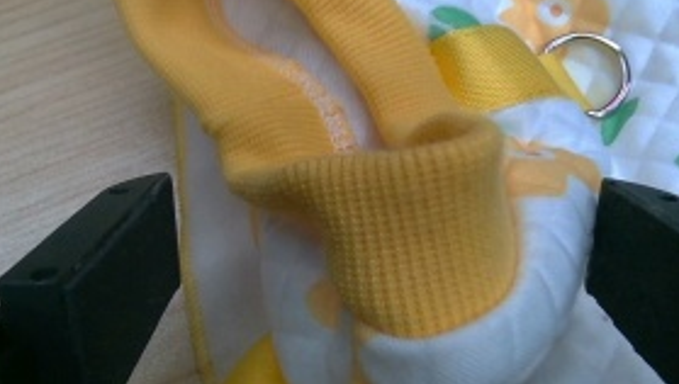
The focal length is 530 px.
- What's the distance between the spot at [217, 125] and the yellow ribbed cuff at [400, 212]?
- 4.4 cm.
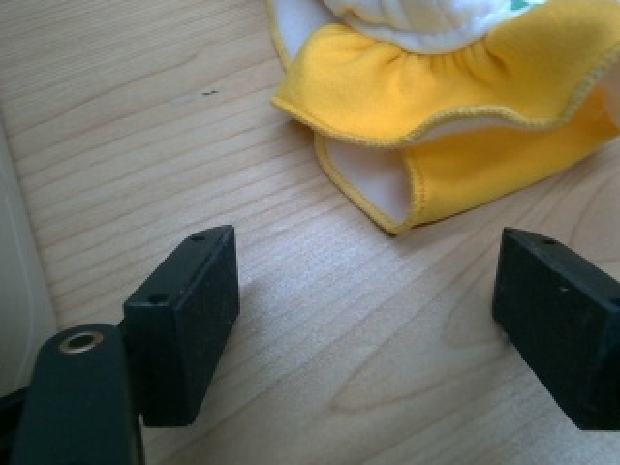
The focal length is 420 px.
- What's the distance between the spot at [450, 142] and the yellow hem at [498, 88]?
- 1.7 cm.
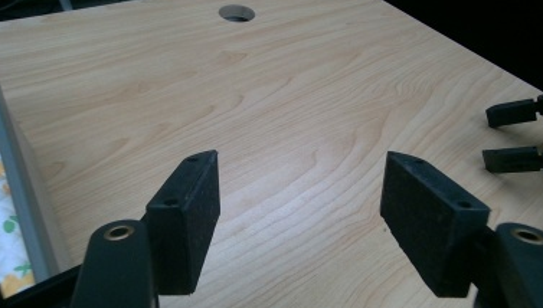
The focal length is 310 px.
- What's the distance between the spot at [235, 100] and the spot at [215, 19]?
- 16.0 cm.
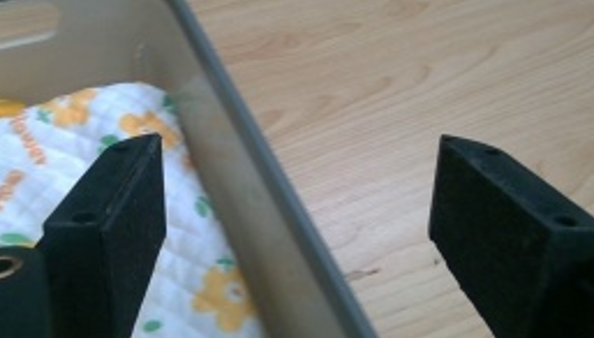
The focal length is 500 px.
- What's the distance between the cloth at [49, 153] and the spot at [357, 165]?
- 16.8 cm.
